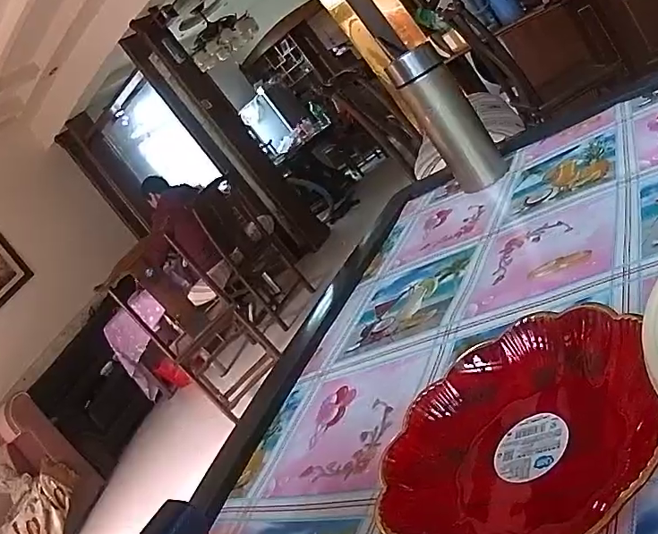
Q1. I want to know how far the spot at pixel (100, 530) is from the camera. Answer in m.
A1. 2.87 meters

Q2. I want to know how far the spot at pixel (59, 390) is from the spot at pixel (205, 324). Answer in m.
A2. 2.12 meters

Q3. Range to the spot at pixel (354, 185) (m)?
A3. 5.60 meters

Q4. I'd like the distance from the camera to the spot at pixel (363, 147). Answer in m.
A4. 5.92 meters

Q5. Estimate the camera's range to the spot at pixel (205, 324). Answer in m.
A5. 2.61 meters

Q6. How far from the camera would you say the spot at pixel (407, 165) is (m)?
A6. 1.76 meters

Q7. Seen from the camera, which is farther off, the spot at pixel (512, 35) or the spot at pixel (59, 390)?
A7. The spot at pixel (59, 390)

